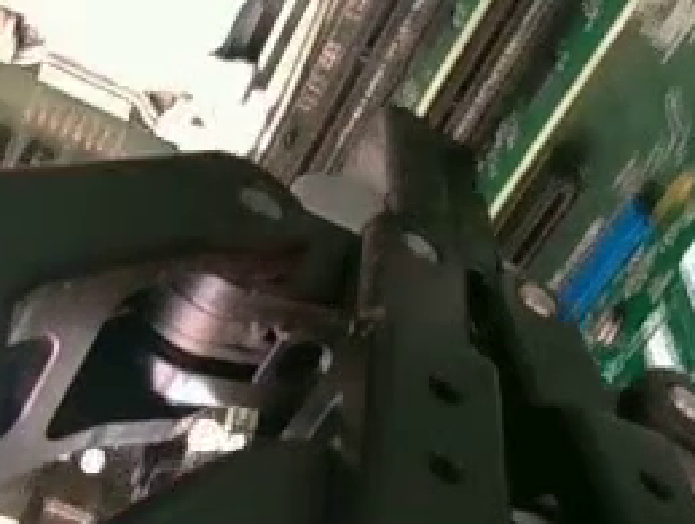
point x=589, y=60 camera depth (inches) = 7.0
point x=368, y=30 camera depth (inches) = 8.2
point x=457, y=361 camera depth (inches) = 4.0
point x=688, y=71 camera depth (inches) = 8.3
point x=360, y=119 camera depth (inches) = 8.6
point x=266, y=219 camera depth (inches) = 4.6
